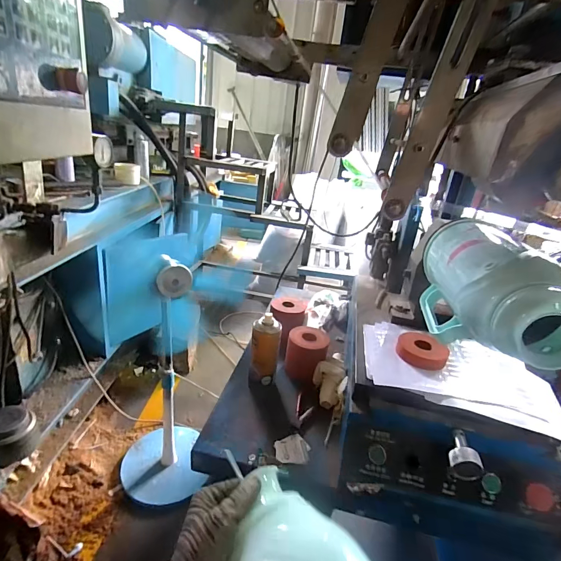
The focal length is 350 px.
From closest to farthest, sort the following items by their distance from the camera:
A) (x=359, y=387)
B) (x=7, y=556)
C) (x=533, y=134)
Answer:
(x=533, y=134)
(x=359, y=387)
(x=7, y=556)

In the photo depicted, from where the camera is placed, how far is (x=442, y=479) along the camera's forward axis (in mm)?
581

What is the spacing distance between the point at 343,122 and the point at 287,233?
196.1cm

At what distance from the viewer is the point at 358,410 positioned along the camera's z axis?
0.622 metres

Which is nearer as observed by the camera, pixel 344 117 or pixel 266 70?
pixel 344 117

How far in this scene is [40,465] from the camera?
1176mm

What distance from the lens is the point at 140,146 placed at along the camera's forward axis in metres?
1.663

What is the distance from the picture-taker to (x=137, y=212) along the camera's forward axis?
5.340 ft

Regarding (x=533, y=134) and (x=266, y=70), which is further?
(x=266, y=70)

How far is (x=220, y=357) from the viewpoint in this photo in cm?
197.6

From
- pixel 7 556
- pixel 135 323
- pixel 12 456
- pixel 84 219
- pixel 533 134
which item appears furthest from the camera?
pixel 135 323

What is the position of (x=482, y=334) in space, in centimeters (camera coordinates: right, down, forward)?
(26.4, 7.0, 46.0)

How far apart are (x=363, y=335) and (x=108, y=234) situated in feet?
3.543

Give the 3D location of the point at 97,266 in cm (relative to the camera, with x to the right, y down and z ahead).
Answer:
(-69.2, -5.4, 133.0)

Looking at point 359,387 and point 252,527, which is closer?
point 252,527

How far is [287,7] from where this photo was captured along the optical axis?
878mm

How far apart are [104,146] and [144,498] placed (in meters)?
1.089

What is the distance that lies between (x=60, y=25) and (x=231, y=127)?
1742 mm

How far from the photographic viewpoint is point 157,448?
134.4 cm

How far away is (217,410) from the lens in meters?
0.747

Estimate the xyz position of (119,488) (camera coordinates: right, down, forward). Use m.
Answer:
(-0.558, 0.720, 1.217)

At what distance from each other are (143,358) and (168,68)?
5.946ft

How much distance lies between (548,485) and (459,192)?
668 mm
